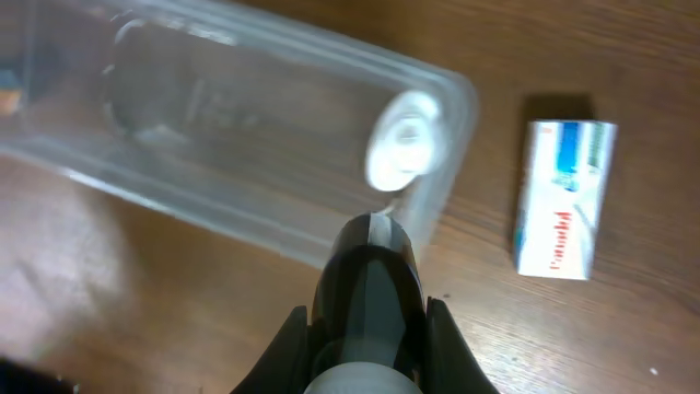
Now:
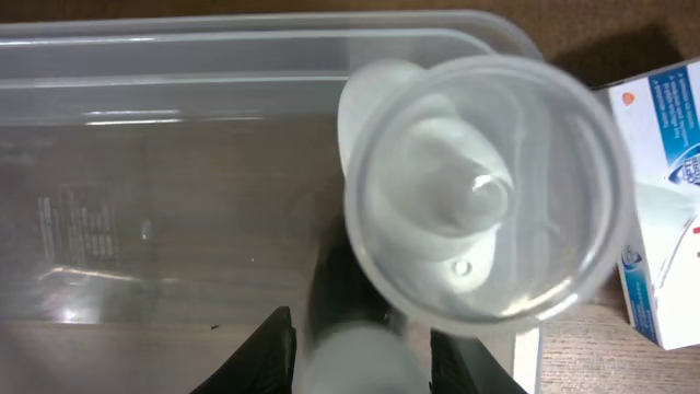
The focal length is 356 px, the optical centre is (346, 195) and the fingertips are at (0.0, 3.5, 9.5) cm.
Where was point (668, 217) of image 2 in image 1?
[545, 202]
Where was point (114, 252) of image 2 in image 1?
[228, 126]
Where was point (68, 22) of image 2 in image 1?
out of view
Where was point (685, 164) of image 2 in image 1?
[565, 176]
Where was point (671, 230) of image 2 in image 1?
[545, 210]
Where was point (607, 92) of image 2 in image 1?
[537, 123]
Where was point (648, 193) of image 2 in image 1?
[540, 186]
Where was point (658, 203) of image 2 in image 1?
[543, 192]
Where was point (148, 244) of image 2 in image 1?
[250, 127]
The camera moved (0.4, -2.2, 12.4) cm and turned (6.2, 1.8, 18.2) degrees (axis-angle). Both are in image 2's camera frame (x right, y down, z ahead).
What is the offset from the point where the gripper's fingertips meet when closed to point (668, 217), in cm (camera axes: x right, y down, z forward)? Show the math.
Same point in image 1: (545, 202)
Lens distortion: small
With the camera's turn undone = (545, 202) rotated by (-6.2, -1.8, -18.2) degrees = (529, 180)
Shift in x = 529 - 668 = -139 px
Pixels from centre = 529 - 346 = 183 px
Depth = (focal length × move right - pixels from centre × move ahead) / shift = (356 × 0.4 - 183 × 12.4) / (-139) = (142.4 - 2269.2) / (-139) = -2126.8 / (-139) = 15.3 cm
Right of the camera ≈ 14.0 cm
Down from the camera ≈ 0.9 cm
From the fingertips = (right, down, depth) - fingertips = (14.0, 0.9, 15.3) - (0.0, 3.5, 9.5) = (14.0, -2.6, 5.8) cm
If I closed now, would that point be between the fingertips? no
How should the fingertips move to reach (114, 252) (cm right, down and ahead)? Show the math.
Same point in image 1: (228, 126)
Lens distortion: small
With the camera's turn undone = (228, 126) rotated by (-6.2, -1.8, -18.2) degrees = (207, 206)
Shift in x = 207 - 114 = 93 px
Pixels from centre = 207 - 346 = -139 px
Depth = (focal length × move right - pixels from centre × move ahead) / shift = (356 × 0.4 - (-139) × 12.4) / 93 = (142.4 - (-1723.6)) / 93 = 1866 / 93 = 20.1 cm
Right of the camera ≈ -13.3 cm
Down from the camera ≈ 3.2 cm
From the fingertips = (right, down, depth) - fingertips = (-13.3, 3.2, 20.1) - (0.0, 3.5, 9.5) = (-13.3, -0.3, 10.6) cm
If I closed now, would that point be between the fingertips? no
